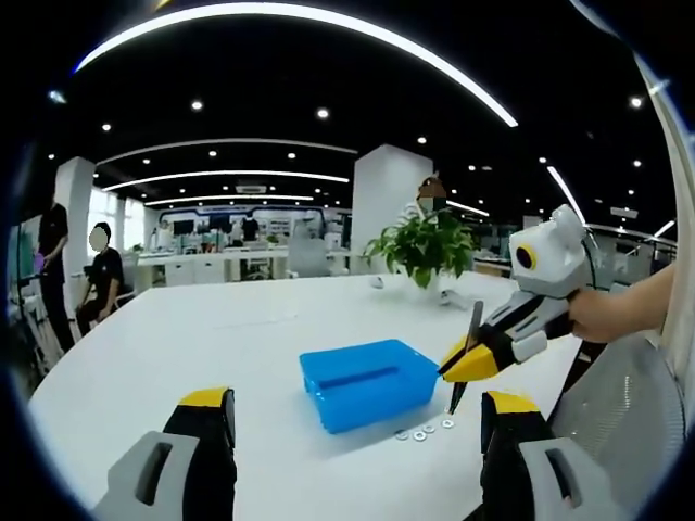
Work out how far the blue container at pixel (365, 382) is from the tweezers at pixel (471, 332). Use centimetres. Roughly is fine.
Answer: 20 cm
Depth check: which is nearer the camera, the tweezers at pixel (471, 332) or the blue container at pixel (365, 382)?
Answer: the tweezers
What's the distance from my viewpoint to the point at (330, 123) in centimetres? Roughly is fine.
Answer: 263 cm
